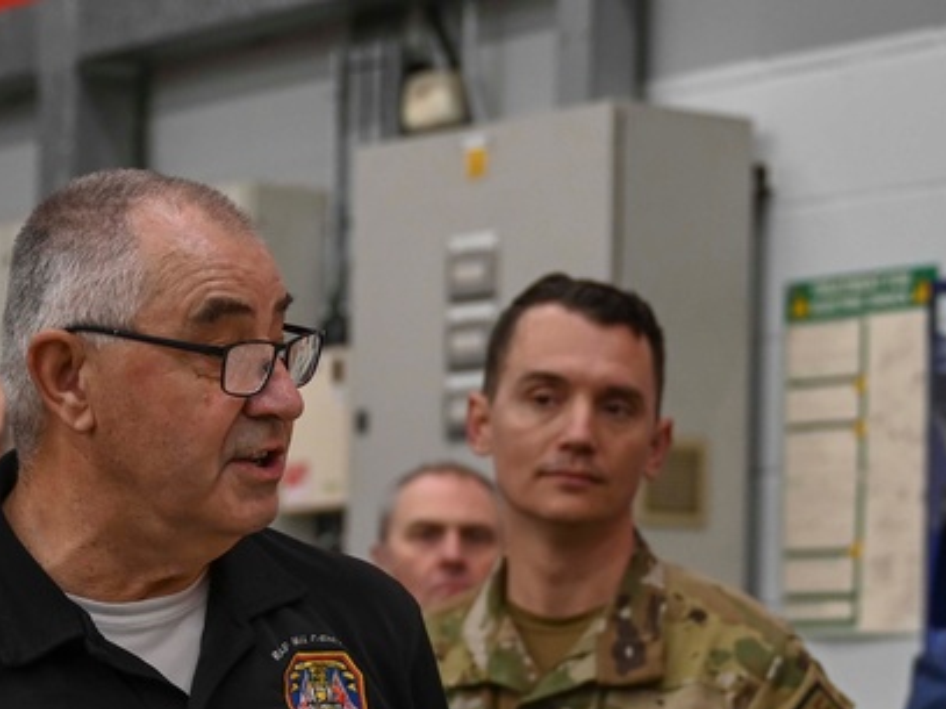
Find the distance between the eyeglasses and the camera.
~2.63m.
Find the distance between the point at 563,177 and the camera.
~5.25m.
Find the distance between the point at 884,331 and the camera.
~5.16m.
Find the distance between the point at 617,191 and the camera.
~5.19m.
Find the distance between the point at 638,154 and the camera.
~5.22m.
